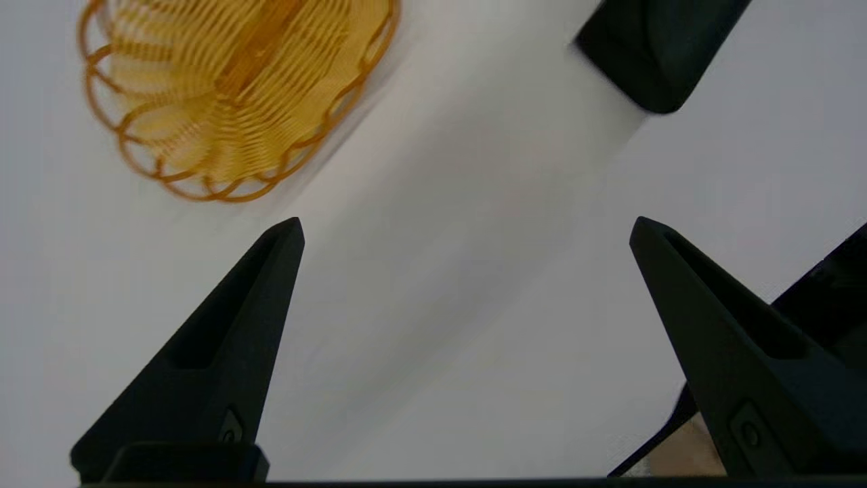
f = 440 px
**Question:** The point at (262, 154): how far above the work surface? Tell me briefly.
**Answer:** Its height is 32mm.

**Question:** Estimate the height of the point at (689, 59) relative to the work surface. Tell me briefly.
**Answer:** It's 39mm up.

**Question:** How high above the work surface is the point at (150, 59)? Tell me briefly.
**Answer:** It's 30mm up.

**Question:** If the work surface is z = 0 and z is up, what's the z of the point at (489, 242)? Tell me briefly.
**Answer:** It's 0mm up.

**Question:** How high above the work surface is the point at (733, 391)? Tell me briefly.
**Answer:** It's 219mm up.

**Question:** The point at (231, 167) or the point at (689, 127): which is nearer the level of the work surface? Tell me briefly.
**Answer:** It's the point at (689, 127).

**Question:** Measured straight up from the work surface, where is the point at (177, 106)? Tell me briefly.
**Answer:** Its height is 25mm.

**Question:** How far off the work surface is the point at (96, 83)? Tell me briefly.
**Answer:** It's 50mm up.

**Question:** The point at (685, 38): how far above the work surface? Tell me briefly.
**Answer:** Its height is 38mm.

